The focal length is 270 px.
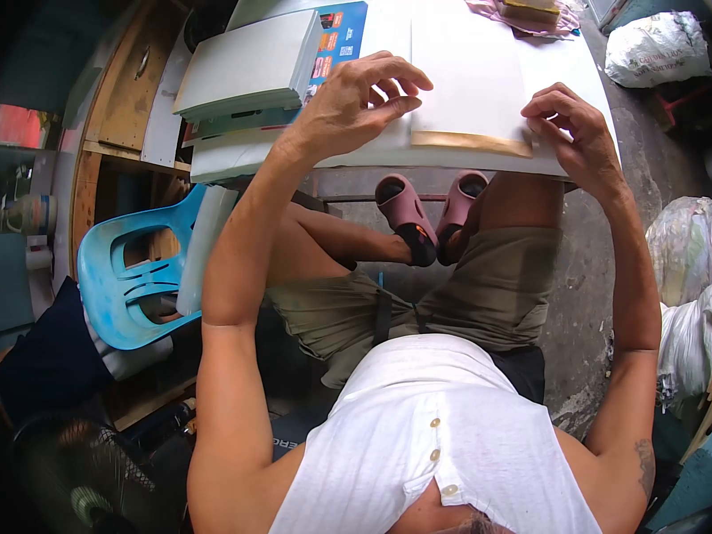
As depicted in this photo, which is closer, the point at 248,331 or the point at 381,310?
the point at 248,331

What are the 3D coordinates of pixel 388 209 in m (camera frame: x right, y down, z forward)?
(0.091, -0.162, 0.755)

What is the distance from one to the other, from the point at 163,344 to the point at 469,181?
1116mm

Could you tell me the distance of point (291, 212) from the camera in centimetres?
54.8

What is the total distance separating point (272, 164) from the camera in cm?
22.1

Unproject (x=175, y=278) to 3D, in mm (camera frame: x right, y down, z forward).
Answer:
(-565, 41, 716)

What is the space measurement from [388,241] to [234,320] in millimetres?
454

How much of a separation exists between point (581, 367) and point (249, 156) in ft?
4.825

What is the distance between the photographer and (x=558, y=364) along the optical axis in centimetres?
93.7

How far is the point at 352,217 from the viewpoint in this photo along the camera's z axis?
1.064m

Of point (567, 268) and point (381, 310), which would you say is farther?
point (567, 268)

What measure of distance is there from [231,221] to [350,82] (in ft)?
0.565

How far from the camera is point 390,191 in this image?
0.731m

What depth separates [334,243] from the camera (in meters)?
0.564

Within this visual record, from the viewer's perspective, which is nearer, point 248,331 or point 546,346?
point 248,331

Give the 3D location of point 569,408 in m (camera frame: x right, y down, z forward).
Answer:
(1.066, 0.737, 0.926)

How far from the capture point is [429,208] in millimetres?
993

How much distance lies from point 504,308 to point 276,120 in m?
0.432

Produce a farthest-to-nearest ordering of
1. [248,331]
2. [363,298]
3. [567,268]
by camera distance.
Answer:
1. [567,268]
2. [363,298]
3. [248,331]

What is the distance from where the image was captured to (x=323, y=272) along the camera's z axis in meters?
0.525

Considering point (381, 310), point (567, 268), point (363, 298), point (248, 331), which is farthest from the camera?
point (567, 268)

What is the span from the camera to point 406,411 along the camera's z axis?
259 mm

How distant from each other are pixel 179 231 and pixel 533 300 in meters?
0.929
